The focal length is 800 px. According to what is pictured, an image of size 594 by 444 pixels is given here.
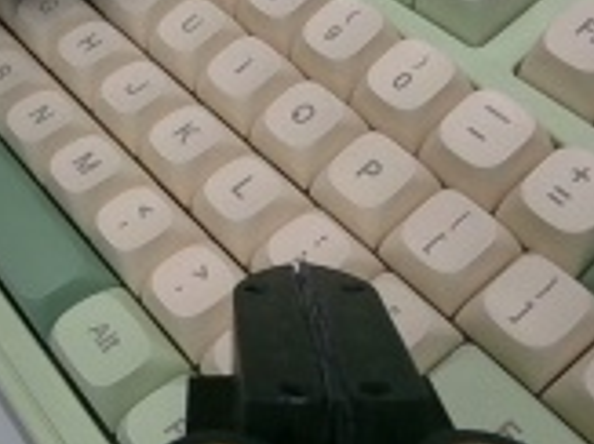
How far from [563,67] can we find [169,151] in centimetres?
7.5

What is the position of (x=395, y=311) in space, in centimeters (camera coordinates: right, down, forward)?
(1.6, 1.5, 13.2)

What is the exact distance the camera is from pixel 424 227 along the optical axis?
0.138 metres

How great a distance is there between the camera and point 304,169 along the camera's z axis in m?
0.153

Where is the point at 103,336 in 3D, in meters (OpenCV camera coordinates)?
(-0.034, 0.020, 0.136)

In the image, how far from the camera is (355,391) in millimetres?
78

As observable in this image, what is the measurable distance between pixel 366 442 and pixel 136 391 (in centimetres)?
6.3

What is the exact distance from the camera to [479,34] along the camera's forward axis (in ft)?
0.536

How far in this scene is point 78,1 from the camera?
18.7 cm

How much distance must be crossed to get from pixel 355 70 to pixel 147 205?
0.049 meters

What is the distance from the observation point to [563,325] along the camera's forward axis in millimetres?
125

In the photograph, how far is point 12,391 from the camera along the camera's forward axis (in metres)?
0.139

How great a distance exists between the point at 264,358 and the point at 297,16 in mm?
102

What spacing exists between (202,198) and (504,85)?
0.203 ft

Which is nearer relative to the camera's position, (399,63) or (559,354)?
(559,354)

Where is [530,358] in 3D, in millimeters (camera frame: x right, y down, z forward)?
(36, 21, 124)

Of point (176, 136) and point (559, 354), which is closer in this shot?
point (559, 354)

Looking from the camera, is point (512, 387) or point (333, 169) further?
point (333, 169)

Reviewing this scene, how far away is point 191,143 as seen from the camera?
0.156 metres

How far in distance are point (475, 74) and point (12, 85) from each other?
3.89 inches

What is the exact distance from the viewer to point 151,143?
0.520 ft
